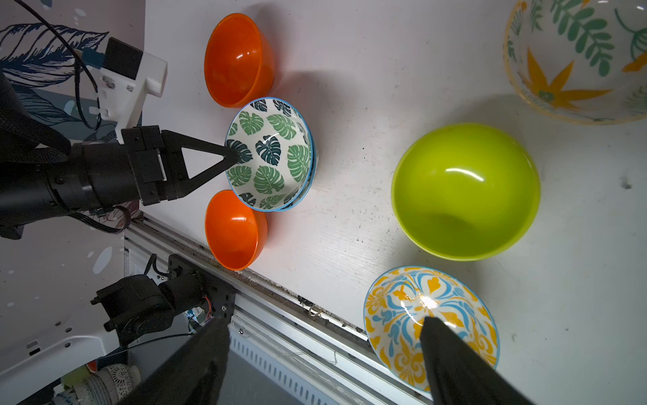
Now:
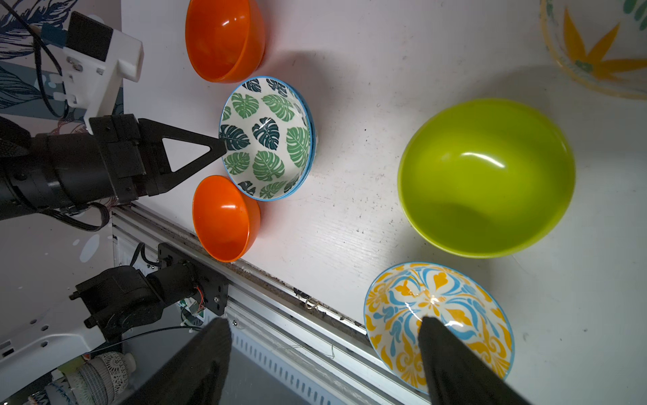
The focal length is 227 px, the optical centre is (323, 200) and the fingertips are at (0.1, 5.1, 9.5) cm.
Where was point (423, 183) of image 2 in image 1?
[414, 195]
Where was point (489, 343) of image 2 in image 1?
[478, 341]
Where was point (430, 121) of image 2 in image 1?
[419, 141]
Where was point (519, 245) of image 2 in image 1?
[498, 249]
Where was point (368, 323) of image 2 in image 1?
[368, 325]
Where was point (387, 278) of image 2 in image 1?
[384, 282]
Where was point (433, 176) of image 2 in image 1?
[423, 189]
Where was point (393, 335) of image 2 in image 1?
[392, 337]
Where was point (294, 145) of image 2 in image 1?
[294, 162]
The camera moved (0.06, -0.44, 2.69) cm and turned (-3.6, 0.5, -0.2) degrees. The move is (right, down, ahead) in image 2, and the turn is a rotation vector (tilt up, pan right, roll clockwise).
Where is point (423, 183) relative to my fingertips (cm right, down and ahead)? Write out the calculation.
Same point in image 1: (414, 195)
Lens distortion: small
Without the rotation = (414, 195) rotated by (3.6, -0.5, 0.2) degrees = (412, 181)
Parallax in x = 412 - 423 = -11 px
Pixels from centre = 412 - 323 = 89 px
Depth = (focal length * move right - pixels from centre * move ahead) / parallax = (227 * 0.06 - 89 * 2.69) / (-11) = (13.62 - 239.41) / (-11) = -225.79 / (-11) = 20.5 cm
Right of the camera = (x - centre x) * depth / focal length = (423 - 323) * 20.5 / 227 = 9.0 cm
Down from the camera = (y - centre y) * depth / focal length = (183 - 200) * 20.5 / 227 = -1.5 cm
From the fingertips = (right, down, depth) - fingertips = (9.0, -1.5, 20.5) - (0.1, 5.1, 9.5) = (8.9, -6.6, 11.0) cm
Between the fingers? no
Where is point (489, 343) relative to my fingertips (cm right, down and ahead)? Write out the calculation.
Same point in image 1: (478, 341)
Lens distortion: small
Without the rotation = (478, 341) rotated by (3.6, -0.5, 0.2) degrees = (469, 322)
Parallax in y = 322 - 343 = -21 px
Pixels from centre = 322 - 200 = 122 px
Depth = (focal length * move down - pixels from centre * move ahead) / parallax = (227 * (-0.44) - 122 * 2.69) / (-21) = (-99.88 - 328.18) / (-21) = -428.06 / (-21) = 20.4 cm
Right of the camera ≈ 14.9 cm
Down from the camera ≈ 12.0 cm
From the fingertips = (right, down, depth) - fingertips = (14.9, 12.0, 20.4) - (0.1, 5.1, 9.5) = (14.8, 6.9, 10.9) cm
Between the fingers? no
